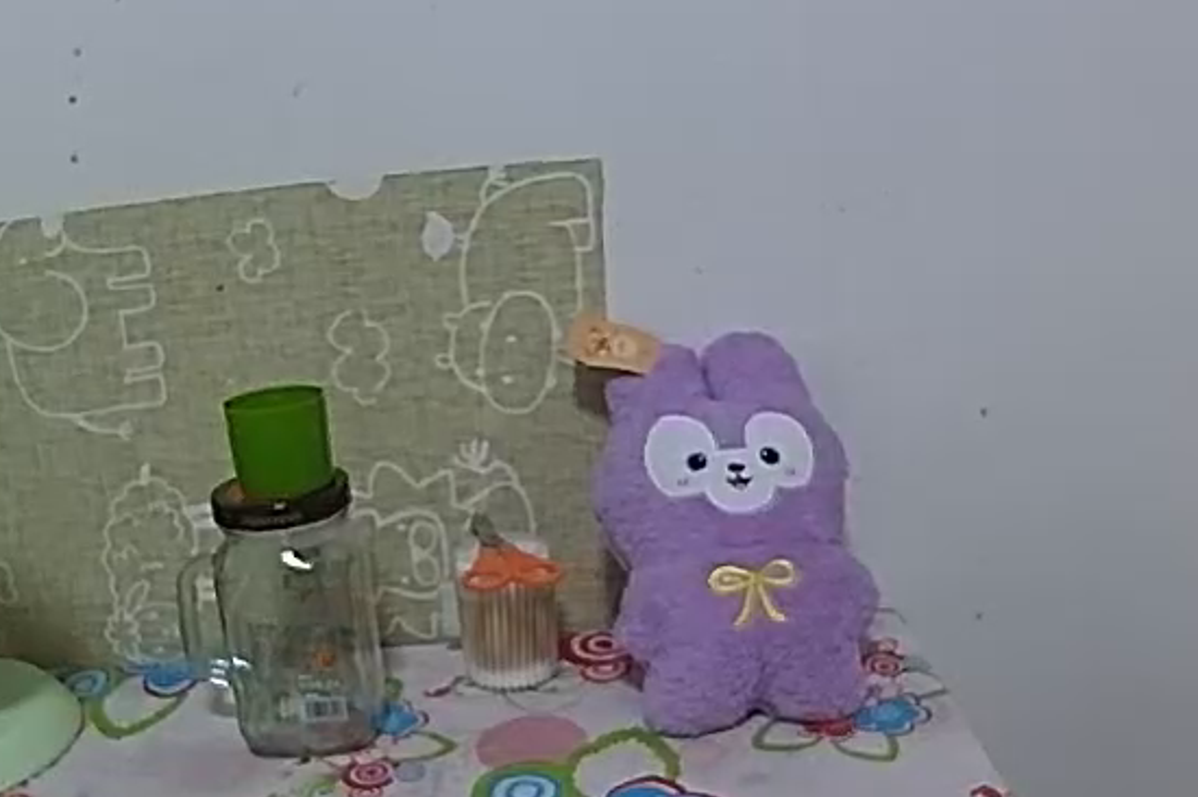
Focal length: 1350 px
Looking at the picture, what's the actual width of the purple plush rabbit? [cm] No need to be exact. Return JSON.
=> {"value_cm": 13}
